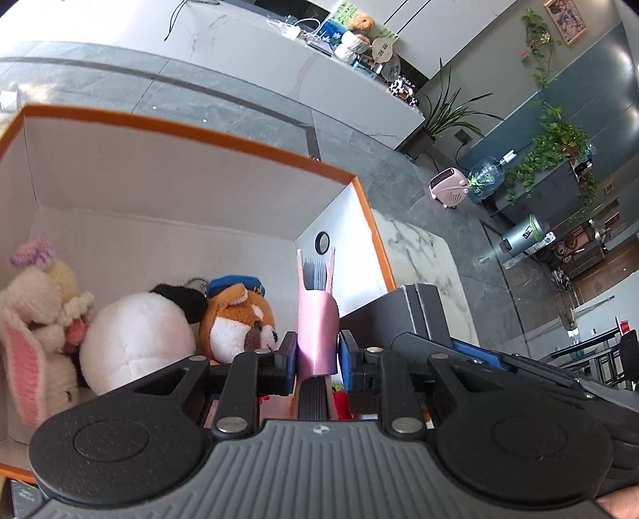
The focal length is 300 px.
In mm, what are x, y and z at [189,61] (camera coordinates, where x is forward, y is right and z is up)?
(1074, -621, 982)

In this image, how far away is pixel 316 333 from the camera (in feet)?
0.418

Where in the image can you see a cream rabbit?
[36,327]

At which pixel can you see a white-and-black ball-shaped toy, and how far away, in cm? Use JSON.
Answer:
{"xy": [135, 335], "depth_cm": 14.3}

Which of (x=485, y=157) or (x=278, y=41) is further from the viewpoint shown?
(x=485, y=157)

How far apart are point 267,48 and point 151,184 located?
4.309 feet

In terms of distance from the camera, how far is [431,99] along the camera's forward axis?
1640 mm

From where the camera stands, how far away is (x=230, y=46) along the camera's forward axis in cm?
105.8

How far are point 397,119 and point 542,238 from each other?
176.0cm

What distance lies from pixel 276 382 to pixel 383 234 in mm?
397

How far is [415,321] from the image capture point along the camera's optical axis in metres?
0.153

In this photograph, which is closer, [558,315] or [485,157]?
[485,157]

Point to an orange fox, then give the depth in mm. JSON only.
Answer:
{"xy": [236, 319], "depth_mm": 193}

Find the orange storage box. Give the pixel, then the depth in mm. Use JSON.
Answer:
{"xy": [187, 132], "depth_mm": 181}

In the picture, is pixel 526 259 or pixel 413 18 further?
pixel 526 259

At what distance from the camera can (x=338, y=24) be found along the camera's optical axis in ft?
3.914

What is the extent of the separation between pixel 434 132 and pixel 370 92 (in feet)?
1.928

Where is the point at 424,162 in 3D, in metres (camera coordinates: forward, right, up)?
(1.992, 0.761, 0.766)

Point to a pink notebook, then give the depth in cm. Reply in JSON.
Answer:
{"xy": [316, 327], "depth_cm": 12.8}

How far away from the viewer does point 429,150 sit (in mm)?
2119

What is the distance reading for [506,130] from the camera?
188.1 centimetres

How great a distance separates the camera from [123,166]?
0.185 meters
